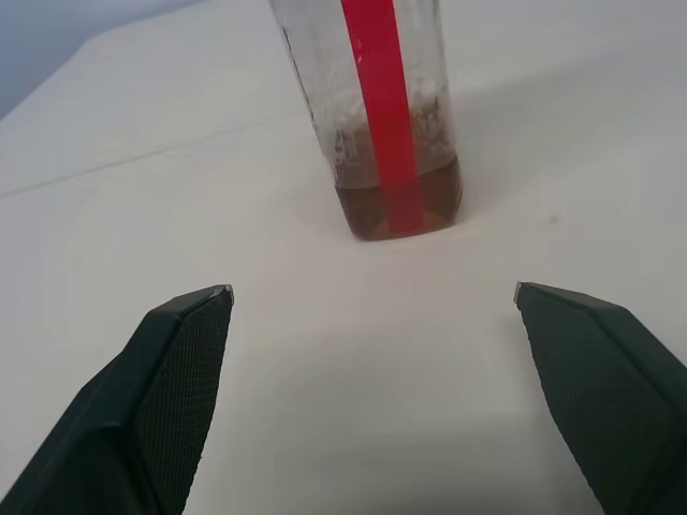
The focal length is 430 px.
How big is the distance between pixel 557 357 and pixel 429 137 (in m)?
0.084

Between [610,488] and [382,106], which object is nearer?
[610,488]

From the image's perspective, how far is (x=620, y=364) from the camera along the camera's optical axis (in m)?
0.065

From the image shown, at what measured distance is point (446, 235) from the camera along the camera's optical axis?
151 millimetres

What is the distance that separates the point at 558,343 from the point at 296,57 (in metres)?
0.107

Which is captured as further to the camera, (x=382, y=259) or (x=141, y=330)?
(x=382, y=259)

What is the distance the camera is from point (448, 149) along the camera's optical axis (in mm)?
145

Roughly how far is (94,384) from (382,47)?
0.111 m

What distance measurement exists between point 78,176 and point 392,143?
0.230 metres

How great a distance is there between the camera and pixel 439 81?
0.438 ft

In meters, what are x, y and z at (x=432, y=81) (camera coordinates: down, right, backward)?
(-0.055, 0.027, -0.131)

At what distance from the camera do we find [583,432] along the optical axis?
7.4 cm

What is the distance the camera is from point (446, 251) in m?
0.146

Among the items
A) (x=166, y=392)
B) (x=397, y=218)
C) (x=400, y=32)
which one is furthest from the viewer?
(x=397, y=218)

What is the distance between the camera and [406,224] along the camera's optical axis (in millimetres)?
156

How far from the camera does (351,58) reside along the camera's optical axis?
12.4 cm

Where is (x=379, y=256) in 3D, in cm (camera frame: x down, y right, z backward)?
(0.0, 1.3, -15.2)
